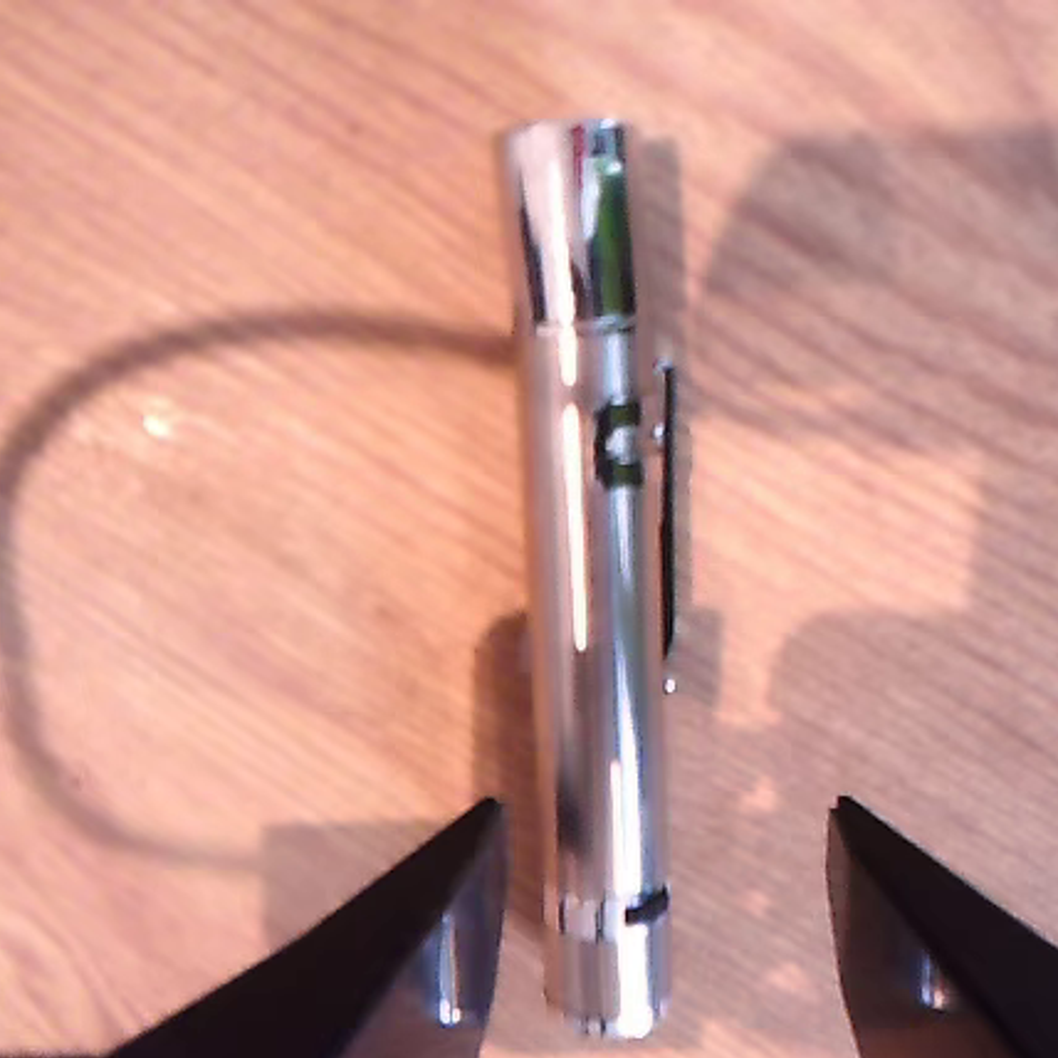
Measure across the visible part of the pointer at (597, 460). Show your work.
Actual size ≈ 10.9 cm
Edge pixels: (578, 122), (630, 1035)
Size in pixels = √((630 - 578)² + (1035 - 122)²) = 914 px
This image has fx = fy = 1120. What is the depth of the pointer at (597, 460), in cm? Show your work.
Distance from the camera = focal length · actual size / size in pixels = 1120 · 10.9 / 914 = 13.4 cm
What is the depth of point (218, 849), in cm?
15.2
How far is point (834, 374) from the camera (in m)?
0.14
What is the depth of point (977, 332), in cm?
14.5
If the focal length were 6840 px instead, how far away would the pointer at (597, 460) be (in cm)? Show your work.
Distance from the camera = focal length · actual size / size in pixels = 6840 · 10.9 / 914 = 81.6 cm
